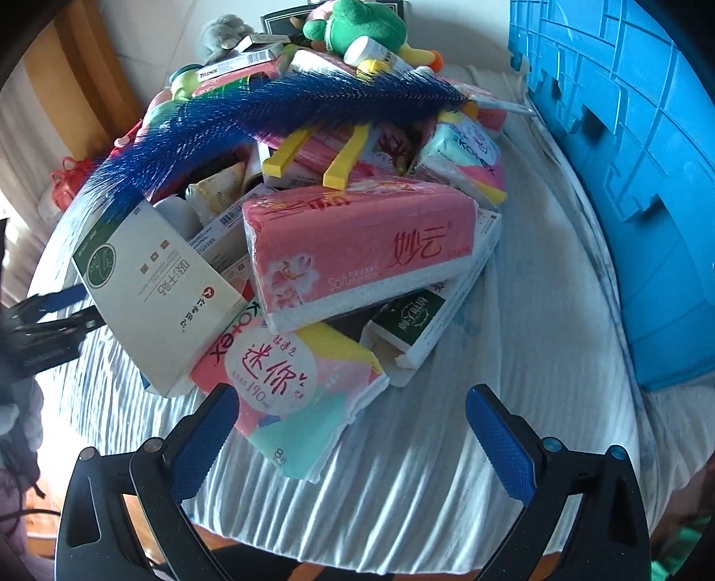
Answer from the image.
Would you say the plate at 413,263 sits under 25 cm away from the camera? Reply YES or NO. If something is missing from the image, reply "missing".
missing
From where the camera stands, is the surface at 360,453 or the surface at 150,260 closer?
the surface at 150,260
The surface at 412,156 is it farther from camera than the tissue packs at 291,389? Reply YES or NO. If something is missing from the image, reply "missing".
YES
